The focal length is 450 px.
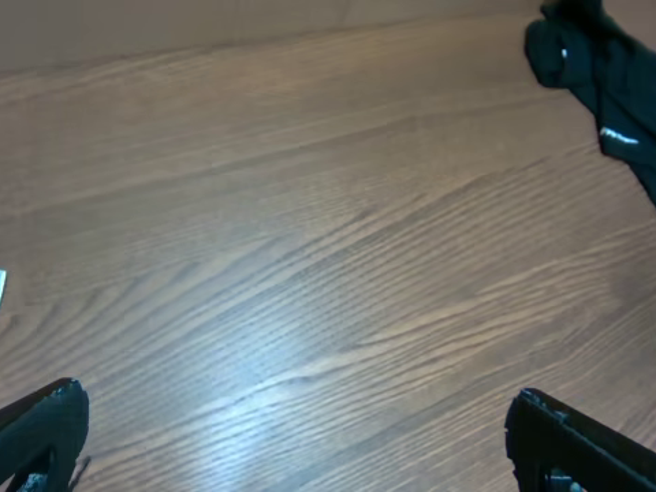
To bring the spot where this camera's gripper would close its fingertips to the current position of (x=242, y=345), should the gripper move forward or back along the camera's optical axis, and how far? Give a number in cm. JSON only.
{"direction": "forward", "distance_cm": 27.2}

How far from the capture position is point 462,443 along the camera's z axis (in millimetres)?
382

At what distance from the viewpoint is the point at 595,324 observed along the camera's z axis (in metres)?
0.477

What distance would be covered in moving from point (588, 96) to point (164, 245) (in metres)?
0.612

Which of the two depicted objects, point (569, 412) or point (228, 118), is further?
point (228, 118)

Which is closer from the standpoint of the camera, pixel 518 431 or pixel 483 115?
pixel 518 431

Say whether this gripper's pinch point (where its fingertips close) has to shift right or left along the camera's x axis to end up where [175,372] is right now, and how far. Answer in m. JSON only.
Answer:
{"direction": "left", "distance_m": 0.114}

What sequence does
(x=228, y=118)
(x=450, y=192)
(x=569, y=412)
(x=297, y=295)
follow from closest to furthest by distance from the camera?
(x=569, y=412)
(x=297, y=295)
(x=228, y=118)
(x=450, y=192)

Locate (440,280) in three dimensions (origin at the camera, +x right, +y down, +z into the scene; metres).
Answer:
(0.111, 0.035, 0.449)

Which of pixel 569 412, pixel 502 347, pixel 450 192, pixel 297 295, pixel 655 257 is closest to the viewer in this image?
pixel 569 412

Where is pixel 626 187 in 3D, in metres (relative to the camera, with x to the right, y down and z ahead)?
(0.382, -0.074, 0.589)

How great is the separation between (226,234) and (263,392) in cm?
14.6

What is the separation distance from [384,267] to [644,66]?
21.09 inches

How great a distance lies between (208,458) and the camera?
0.323 m

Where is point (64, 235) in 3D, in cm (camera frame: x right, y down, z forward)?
(-22.6, -0.9, 36.6)

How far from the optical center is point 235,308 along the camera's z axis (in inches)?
14.94

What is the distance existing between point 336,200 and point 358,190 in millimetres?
29

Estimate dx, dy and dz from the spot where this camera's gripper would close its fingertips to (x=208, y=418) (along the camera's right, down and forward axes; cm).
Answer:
(-8.5, 9.9, 24.0)

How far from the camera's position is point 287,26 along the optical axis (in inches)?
21.07

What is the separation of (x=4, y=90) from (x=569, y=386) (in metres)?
0.615

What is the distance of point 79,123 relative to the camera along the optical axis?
417 mm

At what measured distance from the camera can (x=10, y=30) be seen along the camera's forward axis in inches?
15.11

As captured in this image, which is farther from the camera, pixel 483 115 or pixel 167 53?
pixel 483 115

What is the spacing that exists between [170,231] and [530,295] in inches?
14.42

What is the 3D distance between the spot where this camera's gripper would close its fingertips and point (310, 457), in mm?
281

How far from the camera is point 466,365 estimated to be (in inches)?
16.37

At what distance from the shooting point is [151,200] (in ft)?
1.319
